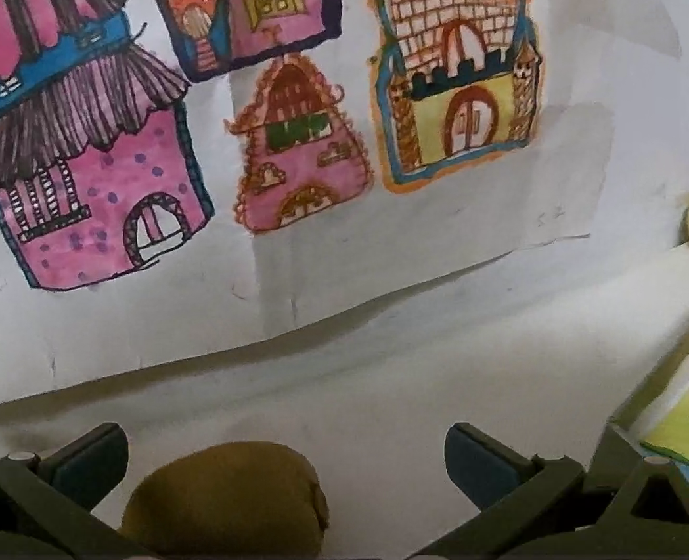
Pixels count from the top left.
How far is the spot at column 398, row 192 from where the picture was taken? No need to be exact. Answer: 18 cm
Work out how far the spot at column 402, row 124 is from the camera's viewpoint. No need to be exact. Answer: 17 cm
From the camera, how far is the spot at column 183, row 138? No need to be exact. Answer: 14 cm
I'd like the distance from the camera to the spot at column 337, row 417. No need to be exact. Answer: 20 cm
Depth estimate for the spot at column 165, row 44, please. No need to be exact. Answer: 13 cm
I want to know how far the spot at column 398, row 192 is from the spot at column 81, row 247. No need to be exact. Answer: 12 cm
